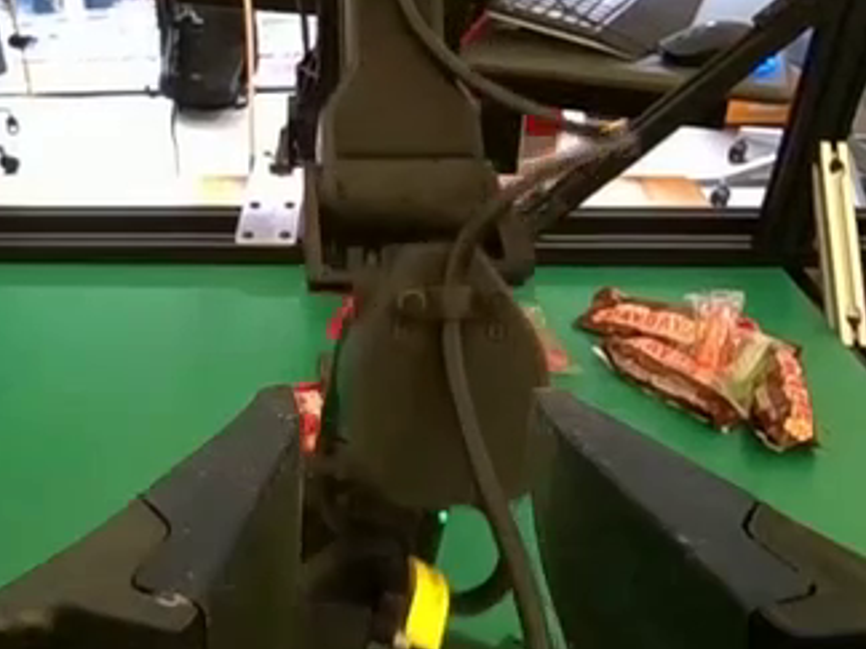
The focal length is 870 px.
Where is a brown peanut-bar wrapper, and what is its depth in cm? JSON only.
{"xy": [648, 359], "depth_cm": 56.5}
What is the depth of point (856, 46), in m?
0.591
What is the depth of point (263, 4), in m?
1.056
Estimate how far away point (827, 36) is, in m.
0.597
